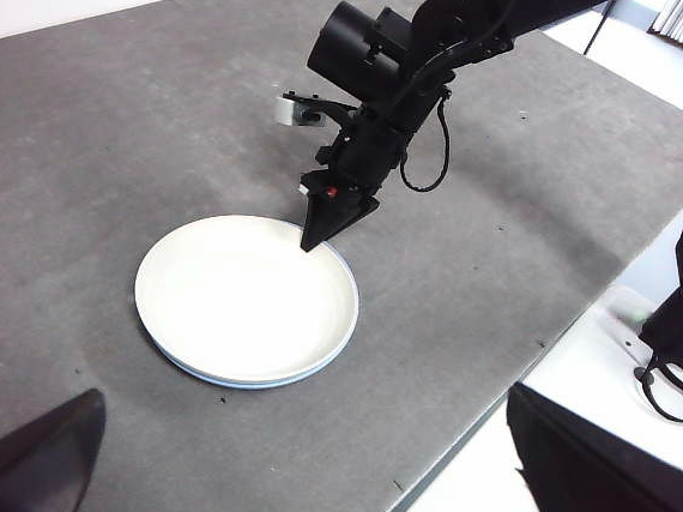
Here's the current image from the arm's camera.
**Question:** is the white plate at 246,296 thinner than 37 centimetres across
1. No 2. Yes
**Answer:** 2. Yes

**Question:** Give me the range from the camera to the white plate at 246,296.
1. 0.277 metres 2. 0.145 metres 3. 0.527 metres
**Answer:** 3. 0.527 metres

